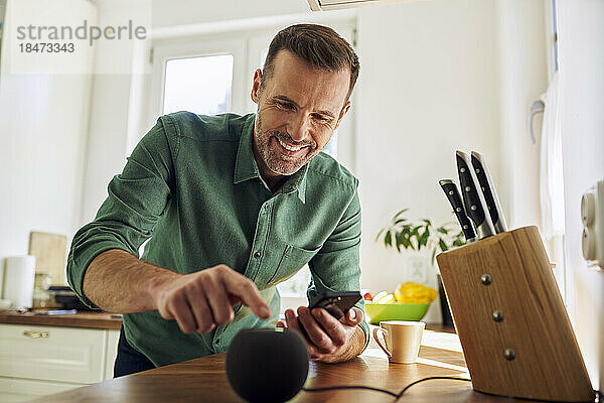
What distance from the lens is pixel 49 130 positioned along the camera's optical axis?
3.04 meters

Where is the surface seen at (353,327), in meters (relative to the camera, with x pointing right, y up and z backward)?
(0.10, -0.24, -1.03)

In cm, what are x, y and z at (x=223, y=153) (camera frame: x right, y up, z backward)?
(-17, 11, -122)

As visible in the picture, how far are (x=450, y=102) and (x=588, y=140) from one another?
1962 mm

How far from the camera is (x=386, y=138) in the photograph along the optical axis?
2738 mm

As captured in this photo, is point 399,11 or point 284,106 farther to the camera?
point 399,11

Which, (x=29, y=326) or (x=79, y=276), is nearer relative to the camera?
(x=79, y=276)

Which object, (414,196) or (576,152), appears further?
(414,196)

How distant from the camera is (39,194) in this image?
2.98 m

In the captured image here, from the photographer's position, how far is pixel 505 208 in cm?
246

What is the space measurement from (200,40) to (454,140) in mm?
1585

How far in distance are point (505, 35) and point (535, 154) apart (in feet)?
1.84

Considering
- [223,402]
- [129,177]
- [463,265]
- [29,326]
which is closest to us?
[223,402]

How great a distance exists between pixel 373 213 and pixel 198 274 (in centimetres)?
215

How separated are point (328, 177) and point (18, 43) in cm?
230

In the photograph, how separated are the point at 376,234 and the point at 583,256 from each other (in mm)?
1891

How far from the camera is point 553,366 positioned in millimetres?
690

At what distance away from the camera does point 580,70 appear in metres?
0.84

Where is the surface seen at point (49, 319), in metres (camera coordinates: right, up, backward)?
(-1.11, -0.52, -2.46)

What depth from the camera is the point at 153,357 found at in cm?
130

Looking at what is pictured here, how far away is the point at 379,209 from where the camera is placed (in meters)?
2.69

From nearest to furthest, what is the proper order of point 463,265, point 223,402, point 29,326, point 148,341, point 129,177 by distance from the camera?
1. point 223,402
2. point 463,265
3. point 129,177
4. point 148,341
5. point 29,326

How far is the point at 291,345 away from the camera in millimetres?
624
